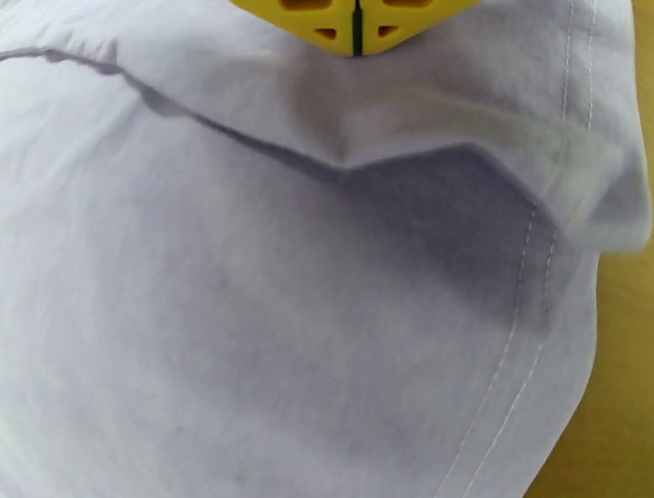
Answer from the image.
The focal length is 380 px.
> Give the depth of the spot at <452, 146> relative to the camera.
3.1 in
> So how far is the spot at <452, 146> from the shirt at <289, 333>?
2.2 in
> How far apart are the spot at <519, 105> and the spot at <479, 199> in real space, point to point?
1.0 in
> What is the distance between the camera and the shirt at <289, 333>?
3.2 in
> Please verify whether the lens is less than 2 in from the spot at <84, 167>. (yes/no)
No
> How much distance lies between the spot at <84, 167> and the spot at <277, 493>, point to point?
4.2 in
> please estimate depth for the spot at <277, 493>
2.9 in
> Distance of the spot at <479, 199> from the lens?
3.1 in
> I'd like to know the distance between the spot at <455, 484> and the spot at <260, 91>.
4.1 in
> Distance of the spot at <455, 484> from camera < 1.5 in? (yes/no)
No
